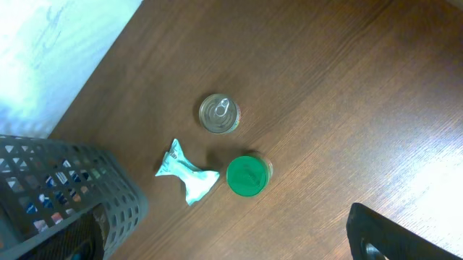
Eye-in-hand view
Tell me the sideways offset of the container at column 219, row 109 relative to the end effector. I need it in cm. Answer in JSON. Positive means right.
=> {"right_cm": -2.1}
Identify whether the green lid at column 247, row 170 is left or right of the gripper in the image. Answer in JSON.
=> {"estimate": "right"}
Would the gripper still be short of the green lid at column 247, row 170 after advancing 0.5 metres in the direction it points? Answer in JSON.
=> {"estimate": false}
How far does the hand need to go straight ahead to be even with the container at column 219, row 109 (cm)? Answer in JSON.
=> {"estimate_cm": 34.6}
